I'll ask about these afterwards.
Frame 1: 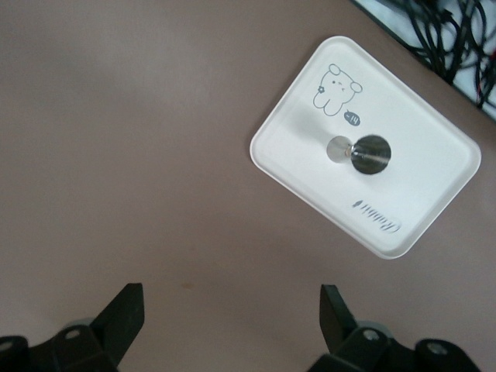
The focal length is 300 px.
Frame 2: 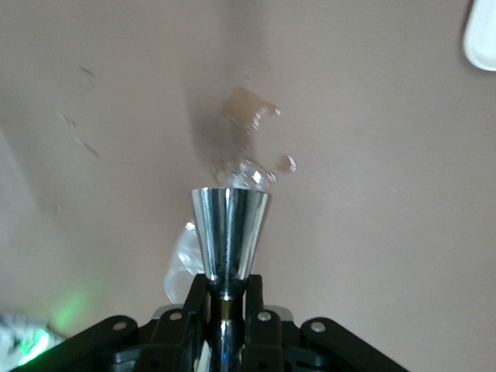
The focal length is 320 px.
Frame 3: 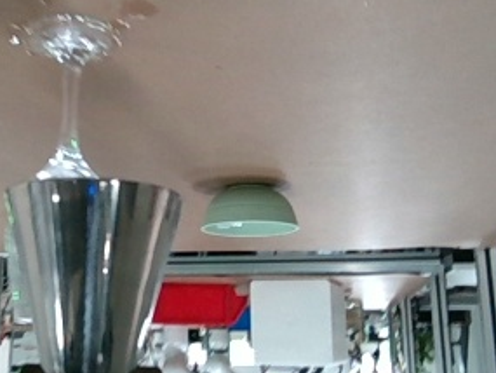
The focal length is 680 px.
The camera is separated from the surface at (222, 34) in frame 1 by forty-two centimetres.
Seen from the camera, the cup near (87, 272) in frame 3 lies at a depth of fourteen centimetres.
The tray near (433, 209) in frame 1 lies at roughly forty-eight centimetres from the camera.
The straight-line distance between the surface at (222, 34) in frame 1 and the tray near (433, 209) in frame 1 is forty-two centimetres.
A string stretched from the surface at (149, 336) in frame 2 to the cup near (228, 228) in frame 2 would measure five centimetres.
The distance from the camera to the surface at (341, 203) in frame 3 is one hundred eight centimetres.
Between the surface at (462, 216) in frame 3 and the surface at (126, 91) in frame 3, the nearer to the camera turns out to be the surface at (126, 91) in frame 3.
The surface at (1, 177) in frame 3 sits eighty-six centimetres from the camera.
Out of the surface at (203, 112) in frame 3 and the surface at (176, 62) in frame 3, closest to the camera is the surface at (176, 62) in frame 3.
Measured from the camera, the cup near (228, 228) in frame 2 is fourteen centimetres away.
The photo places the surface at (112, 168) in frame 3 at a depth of eighty-two centimetres.
